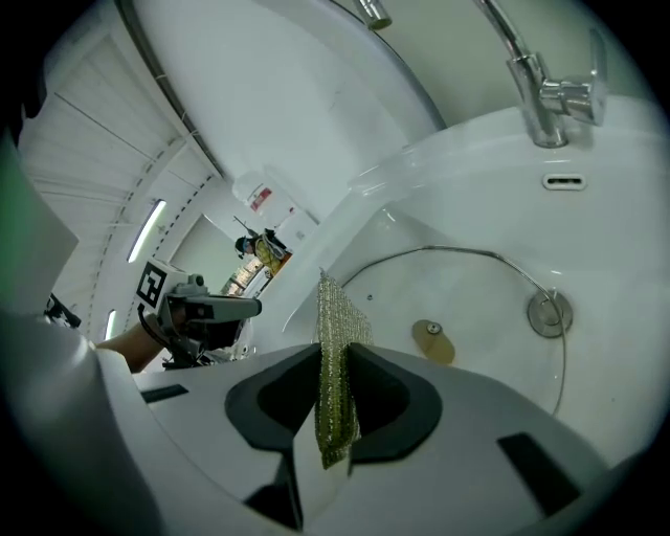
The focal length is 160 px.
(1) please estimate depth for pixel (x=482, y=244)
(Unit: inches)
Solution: Roughly 8 inches.
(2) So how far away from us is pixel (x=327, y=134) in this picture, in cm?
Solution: Roughly 40 centimeters.
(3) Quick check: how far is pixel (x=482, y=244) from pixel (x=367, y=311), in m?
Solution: Roughly 0.22 meters.
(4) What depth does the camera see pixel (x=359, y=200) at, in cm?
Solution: Roughly 45 centimeters.
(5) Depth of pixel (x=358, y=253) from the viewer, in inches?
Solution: Roughly 12 inches.
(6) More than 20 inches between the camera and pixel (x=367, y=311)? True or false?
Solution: False.
